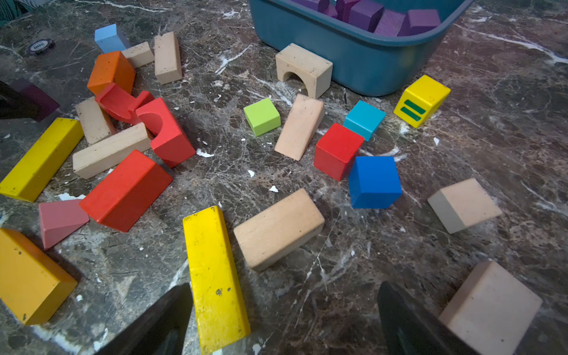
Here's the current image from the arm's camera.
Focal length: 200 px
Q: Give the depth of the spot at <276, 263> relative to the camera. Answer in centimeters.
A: 15.6 cm or so.
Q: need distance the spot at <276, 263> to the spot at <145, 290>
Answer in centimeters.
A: 10.4 cm
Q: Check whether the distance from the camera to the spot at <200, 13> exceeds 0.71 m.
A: no
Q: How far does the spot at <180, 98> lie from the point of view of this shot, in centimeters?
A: 25.0 cm from the camera.
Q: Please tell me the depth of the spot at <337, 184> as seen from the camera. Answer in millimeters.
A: Around 182 mm.
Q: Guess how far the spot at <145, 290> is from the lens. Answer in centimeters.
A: I'd say 15.6 cm.
